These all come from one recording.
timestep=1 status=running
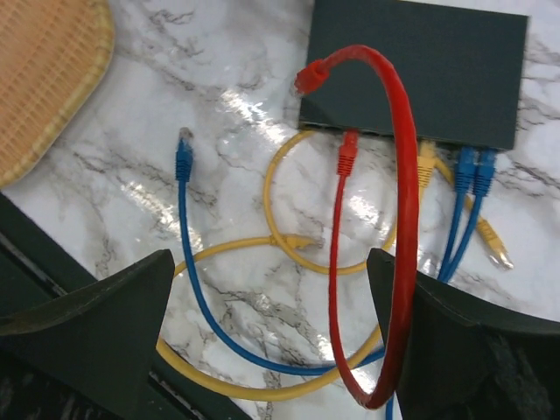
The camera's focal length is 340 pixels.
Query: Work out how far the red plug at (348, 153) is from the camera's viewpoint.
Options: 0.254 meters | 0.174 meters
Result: 0.254 meters
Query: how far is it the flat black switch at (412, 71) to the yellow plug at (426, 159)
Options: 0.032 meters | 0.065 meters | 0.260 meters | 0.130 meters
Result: 0.065 meters
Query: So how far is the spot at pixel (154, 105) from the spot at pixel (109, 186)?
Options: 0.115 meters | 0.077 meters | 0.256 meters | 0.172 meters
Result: 0.077 meters
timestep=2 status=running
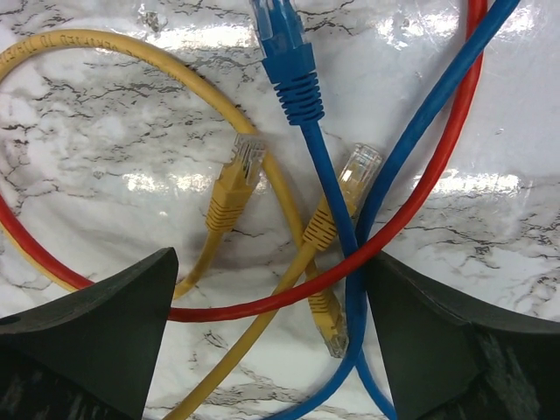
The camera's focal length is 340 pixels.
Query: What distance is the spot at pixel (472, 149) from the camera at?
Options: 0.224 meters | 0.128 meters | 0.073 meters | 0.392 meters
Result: 0.128 meters
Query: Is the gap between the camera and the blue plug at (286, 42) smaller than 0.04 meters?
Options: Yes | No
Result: No
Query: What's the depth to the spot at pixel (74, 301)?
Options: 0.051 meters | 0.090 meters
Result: 0.090 meters
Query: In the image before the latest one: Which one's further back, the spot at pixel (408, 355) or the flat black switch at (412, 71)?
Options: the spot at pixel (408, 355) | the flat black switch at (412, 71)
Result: the flat black switch at (412, 71)
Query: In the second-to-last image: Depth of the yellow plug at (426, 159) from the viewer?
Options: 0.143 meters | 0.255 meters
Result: 0.255 meters
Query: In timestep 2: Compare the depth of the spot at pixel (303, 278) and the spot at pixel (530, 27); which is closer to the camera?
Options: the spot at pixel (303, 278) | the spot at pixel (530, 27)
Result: the spot at pixel (530, 27)
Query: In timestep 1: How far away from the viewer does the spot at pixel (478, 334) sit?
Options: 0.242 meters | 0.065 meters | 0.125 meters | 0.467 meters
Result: 0.065 meters
